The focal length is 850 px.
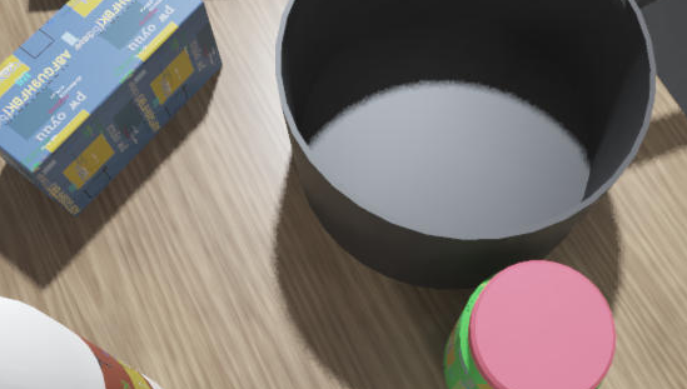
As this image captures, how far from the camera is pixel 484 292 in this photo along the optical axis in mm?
404

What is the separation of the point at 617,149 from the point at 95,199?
1.038 feet

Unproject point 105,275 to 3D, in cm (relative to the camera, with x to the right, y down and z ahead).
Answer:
(-14.2, 4.9, 52.4)

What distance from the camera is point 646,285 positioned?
1.693 ft

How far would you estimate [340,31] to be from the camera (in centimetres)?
54.8

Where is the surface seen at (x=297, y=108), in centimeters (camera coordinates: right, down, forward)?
(-2.8, -5.3, 52.5)

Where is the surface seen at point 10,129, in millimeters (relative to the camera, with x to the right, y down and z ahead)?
(-179, -35, 472)

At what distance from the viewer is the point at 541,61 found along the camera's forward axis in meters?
0.565

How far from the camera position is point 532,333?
0.397 m

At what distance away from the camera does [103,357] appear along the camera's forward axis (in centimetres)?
37.6

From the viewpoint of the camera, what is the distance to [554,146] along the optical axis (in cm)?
54.4

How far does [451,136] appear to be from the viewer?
0.547m

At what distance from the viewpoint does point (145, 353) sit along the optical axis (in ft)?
1.666
